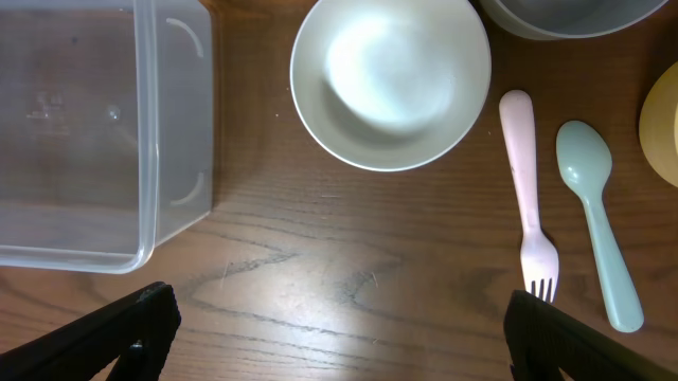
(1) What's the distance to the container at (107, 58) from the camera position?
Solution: 27.0 cm.
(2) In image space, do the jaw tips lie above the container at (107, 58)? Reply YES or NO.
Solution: NO.
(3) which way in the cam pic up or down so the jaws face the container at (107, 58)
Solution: Up.
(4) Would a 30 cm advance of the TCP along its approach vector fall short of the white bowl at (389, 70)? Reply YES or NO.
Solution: NO.
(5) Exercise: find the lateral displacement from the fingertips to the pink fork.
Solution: 14.6 cm to the right.
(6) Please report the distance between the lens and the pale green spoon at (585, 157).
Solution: 23.4 cm.
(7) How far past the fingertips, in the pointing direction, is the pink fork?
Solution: 13.7 cm.
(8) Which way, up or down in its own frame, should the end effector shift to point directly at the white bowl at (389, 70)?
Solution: Up.
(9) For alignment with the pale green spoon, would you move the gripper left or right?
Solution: Right.
